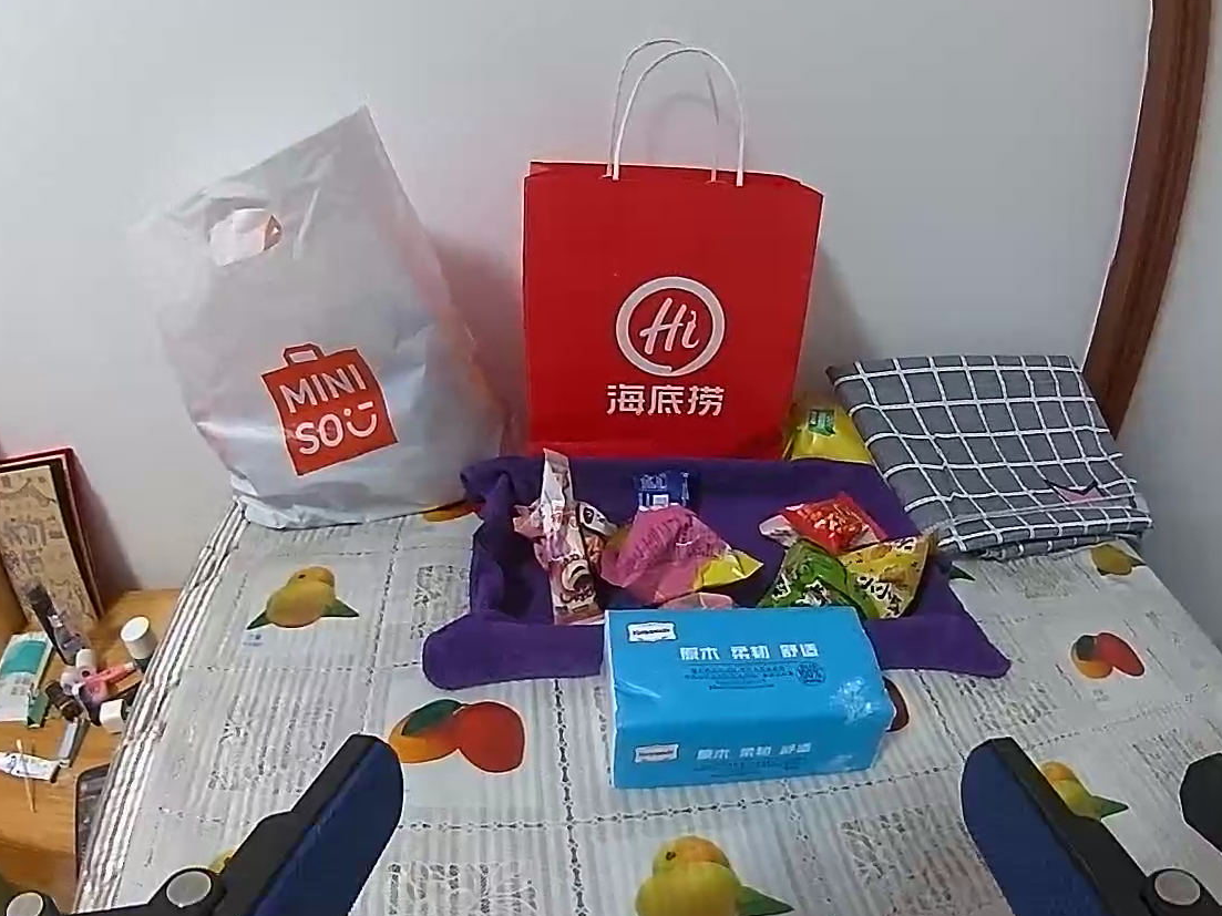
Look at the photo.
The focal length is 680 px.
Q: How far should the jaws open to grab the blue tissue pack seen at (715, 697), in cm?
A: 9.8 centimeters.
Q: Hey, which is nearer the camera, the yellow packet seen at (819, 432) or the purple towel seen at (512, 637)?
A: The purple towel.
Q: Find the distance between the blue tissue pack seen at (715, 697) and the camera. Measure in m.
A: 0.344 meters.
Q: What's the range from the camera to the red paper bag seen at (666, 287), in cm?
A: 48.6 centimeters.
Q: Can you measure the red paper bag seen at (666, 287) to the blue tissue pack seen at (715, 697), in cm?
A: 30.8 centimeters.
